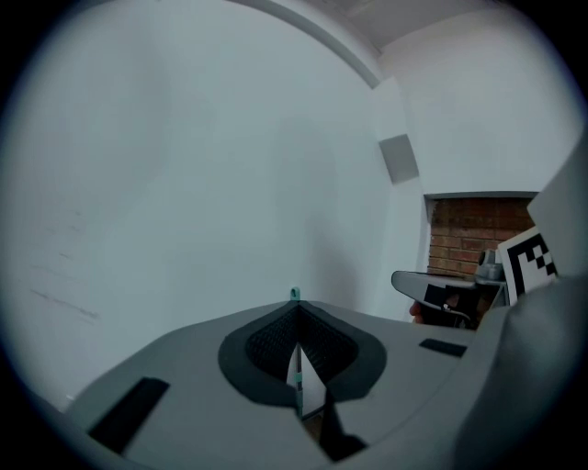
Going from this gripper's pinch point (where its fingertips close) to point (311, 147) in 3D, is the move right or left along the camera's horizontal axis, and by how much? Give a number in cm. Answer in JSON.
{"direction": "right", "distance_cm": 3.7}

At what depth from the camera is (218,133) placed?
0.214m

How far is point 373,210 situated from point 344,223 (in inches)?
7.49

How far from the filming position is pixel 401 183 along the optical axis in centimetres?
56.4

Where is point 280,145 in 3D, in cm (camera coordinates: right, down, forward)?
(-3.2, -20.4, 28.5)

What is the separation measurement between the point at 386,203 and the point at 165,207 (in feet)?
2.480

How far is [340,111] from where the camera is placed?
1.247ft

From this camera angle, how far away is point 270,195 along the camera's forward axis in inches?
11.23

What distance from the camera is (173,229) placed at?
0.640 feet

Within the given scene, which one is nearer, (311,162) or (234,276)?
(234,276)

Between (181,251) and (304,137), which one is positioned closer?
(181,251)

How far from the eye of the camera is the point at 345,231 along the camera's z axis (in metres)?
0.422

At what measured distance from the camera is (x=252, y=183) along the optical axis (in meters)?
0.262

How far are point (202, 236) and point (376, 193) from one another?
1.989ft

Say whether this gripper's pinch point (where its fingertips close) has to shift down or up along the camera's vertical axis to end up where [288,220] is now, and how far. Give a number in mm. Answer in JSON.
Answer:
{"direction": "up", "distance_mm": 85}

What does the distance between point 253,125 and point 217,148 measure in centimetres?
9.5

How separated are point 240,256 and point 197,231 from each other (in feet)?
0.303

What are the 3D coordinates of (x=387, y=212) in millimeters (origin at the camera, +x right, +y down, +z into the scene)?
(434, -104, 577)

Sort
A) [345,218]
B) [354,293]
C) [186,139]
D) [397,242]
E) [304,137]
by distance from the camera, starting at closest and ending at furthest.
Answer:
[186,139]
[304,137]
[345,218]
[354,293]
[397,242]

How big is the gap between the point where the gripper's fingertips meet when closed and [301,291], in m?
0.261

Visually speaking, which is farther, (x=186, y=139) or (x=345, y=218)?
(x=345, y=218)

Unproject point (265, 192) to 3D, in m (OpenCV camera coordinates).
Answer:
(-0.062, -0.088, 0.279)

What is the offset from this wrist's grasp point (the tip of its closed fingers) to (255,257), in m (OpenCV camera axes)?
(-0.089, -0.005, 0.171)

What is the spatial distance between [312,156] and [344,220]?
0.686 ft

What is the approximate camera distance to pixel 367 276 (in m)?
0.520

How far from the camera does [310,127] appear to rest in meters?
0.322

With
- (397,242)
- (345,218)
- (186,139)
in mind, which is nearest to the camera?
(186,139)
